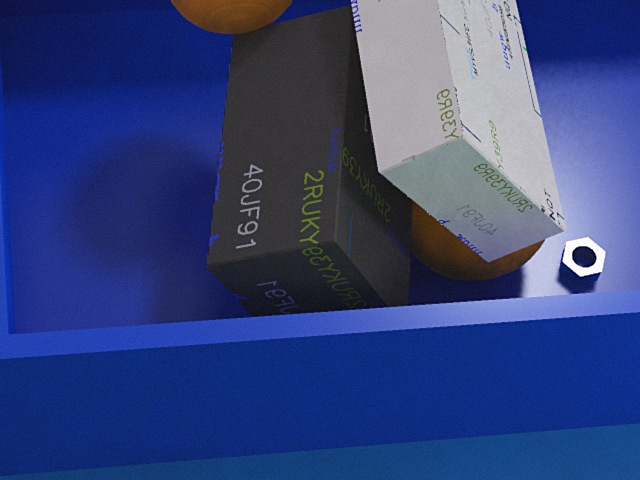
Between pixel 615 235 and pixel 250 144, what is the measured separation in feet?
0.700

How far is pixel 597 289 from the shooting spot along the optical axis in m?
0.890

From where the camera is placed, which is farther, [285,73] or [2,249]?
[285,73]

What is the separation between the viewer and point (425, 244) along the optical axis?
0.843 meters

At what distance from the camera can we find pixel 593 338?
2.521 ft

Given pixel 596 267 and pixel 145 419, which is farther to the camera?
pixel 596 267

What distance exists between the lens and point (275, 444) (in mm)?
825

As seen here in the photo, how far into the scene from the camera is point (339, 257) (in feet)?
2.474

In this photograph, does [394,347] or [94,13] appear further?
[94,13]

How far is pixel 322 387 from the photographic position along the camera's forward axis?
77.7 cm

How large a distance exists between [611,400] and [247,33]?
0.235 metres

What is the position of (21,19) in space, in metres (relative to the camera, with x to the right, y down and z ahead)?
(-0.153, -0.113, 0.935)

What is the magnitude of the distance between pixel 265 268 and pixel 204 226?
126 millimetres

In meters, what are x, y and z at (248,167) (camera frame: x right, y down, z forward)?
(-0.031, -0.031, 0.786)

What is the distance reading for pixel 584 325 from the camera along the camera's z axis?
756 mm

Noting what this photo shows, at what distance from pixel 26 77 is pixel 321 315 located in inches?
10.23

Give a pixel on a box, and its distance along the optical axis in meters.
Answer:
[305, 178], 0.769 meters

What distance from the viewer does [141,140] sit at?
90.6cm
